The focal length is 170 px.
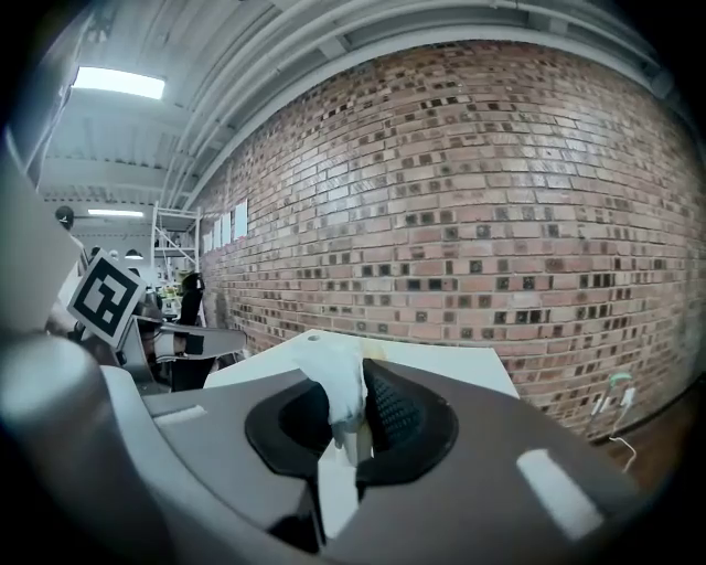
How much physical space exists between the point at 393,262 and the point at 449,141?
0.540 m

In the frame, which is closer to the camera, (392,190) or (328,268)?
(392,190)

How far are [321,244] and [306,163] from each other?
49.3 cm

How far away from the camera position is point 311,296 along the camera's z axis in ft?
2.728

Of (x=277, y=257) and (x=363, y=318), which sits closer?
(x=363, y=318)

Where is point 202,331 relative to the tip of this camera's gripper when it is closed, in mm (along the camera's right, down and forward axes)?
(-151, 2, 26)

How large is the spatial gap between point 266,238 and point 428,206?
37.18 inches

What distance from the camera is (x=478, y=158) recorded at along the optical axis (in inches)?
17.66

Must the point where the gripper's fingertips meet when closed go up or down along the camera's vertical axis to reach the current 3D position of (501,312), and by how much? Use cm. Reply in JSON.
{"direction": "down", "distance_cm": 6.5}

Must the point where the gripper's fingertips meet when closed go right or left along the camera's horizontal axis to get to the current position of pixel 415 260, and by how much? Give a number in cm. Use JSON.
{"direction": "right", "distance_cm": 23.2}

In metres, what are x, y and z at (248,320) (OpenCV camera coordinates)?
(-0.831, 0.328, 1.159)

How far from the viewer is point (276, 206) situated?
928mm

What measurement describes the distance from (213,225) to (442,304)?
218.9 centimetres

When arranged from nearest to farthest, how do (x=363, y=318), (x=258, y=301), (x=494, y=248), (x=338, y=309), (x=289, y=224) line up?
(x=494, y=248), (x=363, y=318), (x=338, y=309), (x=289, y=224), (x=258, y=301)

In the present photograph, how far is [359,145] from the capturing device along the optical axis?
0.657 metres

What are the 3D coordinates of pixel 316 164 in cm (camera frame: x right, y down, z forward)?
(-20.5, -60.7, 77.4)

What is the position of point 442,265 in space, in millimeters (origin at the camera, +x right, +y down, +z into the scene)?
(314, -48, 549)

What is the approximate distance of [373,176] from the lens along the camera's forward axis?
641mm

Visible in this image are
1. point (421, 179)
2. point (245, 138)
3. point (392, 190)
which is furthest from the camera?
point (245, 138)

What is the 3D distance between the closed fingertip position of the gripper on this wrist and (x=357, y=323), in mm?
633

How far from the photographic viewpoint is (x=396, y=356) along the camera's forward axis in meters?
0.521

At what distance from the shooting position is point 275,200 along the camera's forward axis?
931 millimetres

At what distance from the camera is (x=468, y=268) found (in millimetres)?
510

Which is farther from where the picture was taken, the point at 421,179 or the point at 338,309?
the point at 338,309

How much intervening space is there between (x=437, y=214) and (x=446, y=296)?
0.972 ft

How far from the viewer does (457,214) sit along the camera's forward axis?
0.512 m

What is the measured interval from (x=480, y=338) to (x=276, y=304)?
1.055m
